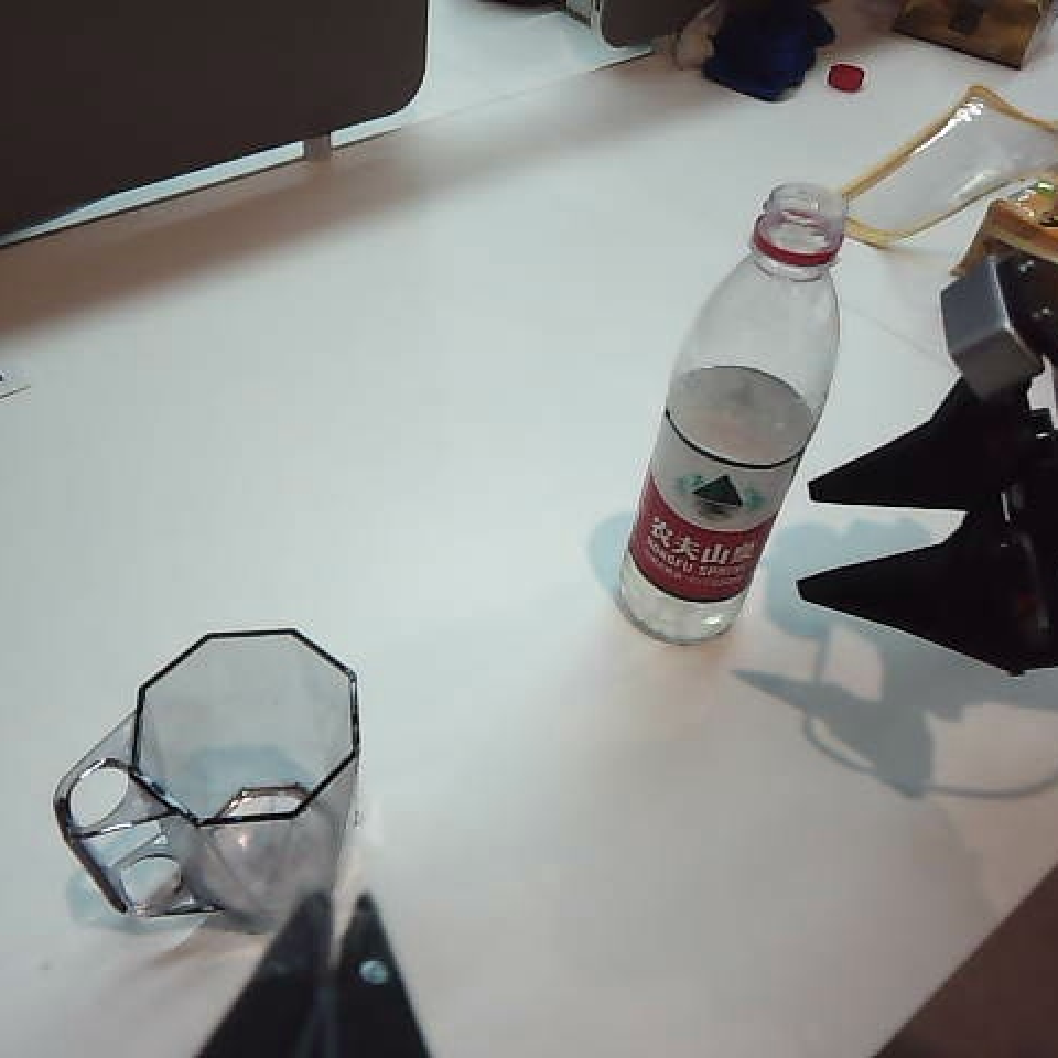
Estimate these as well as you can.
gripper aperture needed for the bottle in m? 0.060
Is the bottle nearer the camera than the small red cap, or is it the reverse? bottle
